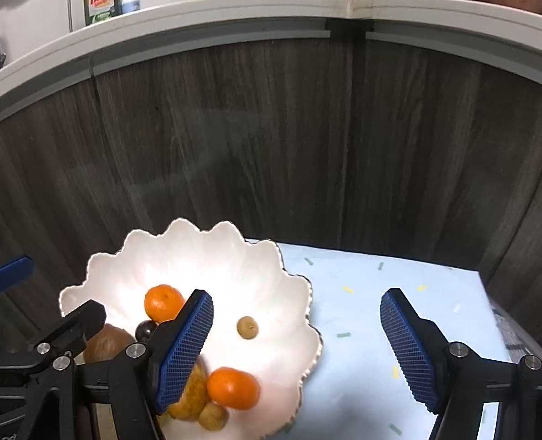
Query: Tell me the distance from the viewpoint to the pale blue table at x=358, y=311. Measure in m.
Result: About 0.297 meters.
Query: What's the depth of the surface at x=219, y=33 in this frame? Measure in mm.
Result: Its depth is about 350 millimeters.
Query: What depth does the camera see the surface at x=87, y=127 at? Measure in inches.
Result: Approximately 13.6 inches.
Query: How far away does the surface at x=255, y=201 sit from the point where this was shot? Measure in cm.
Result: The camera is 55.5 centimeters from the surface at x=255, y=201.
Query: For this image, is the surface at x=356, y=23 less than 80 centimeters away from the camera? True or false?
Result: true
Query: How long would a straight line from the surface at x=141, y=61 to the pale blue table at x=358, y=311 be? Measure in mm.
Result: ~439 millimeters
